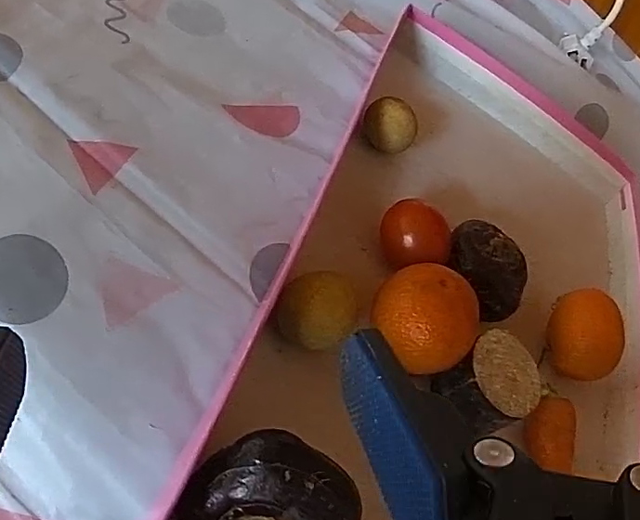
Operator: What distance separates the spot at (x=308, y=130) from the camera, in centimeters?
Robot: approx. 26 cm
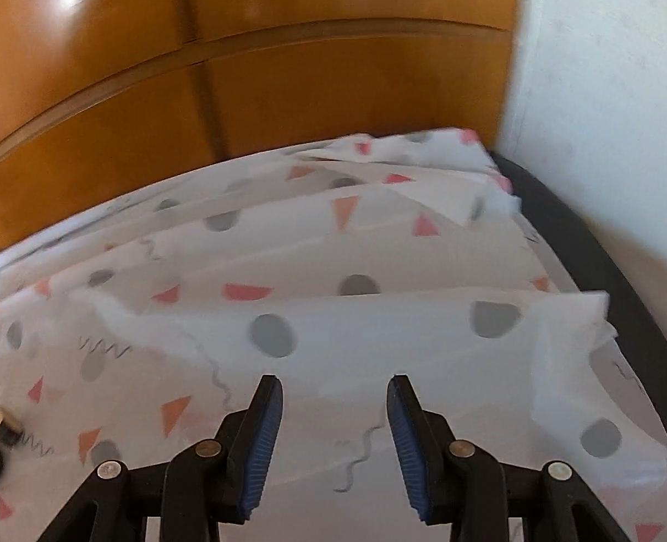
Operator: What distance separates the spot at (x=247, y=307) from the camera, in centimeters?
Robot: approx. 21 cm
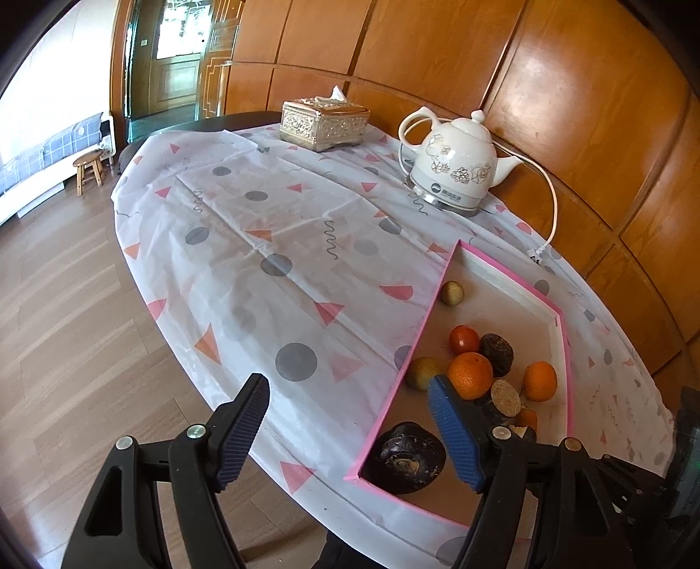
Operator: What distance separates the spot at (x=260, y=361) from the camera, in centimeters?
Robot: approx. 19 cm
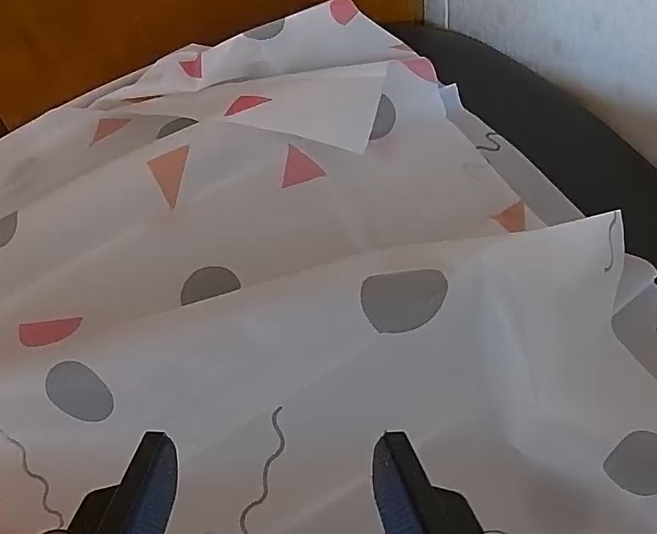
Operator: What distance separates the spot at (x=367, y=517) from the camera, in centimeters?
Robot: approx. 18 cm
